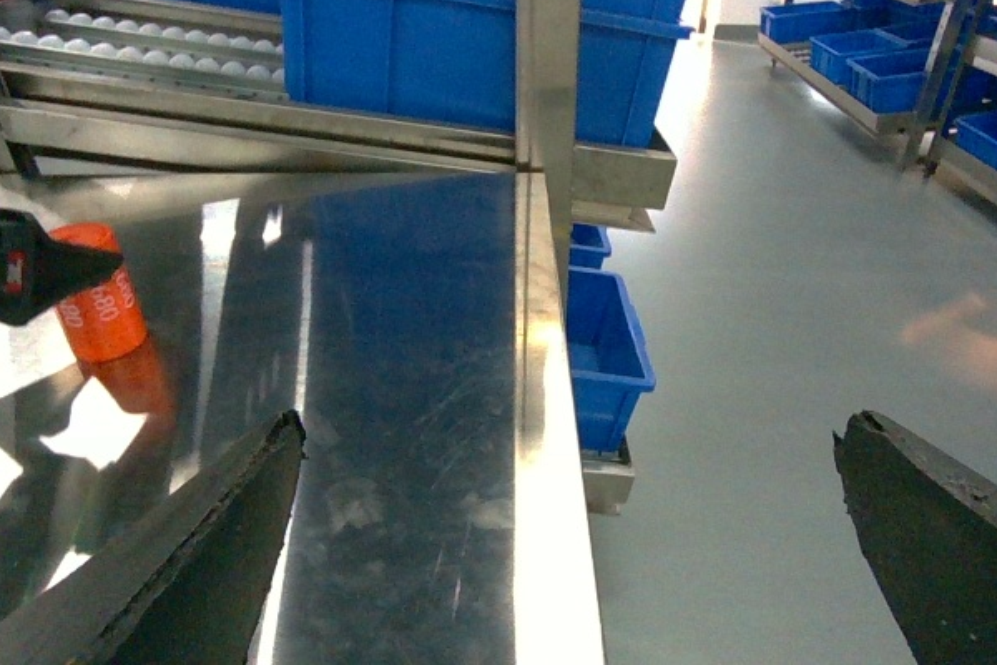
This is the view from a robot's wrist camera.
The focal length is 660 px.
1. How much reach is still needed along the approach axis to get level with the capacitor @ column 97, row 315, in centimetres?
Approximately 28.5 centimetres
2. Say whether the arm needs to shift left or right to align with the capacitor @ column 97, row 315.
Left
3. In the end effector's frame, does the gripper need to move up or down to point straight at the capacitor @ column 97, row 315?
Down
